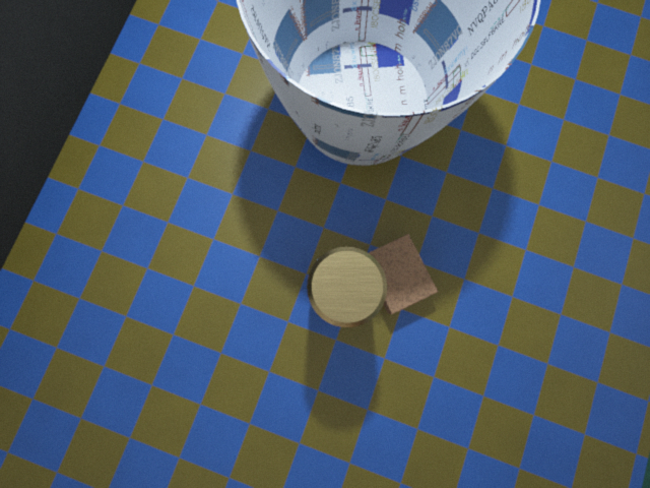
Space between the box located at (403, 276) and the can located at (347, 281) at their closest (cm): 0.4
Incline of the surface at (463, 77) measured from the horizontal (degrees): 78
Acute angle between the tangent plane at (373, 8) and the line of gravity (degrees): 13
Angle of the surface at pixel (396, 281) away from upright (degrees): 90
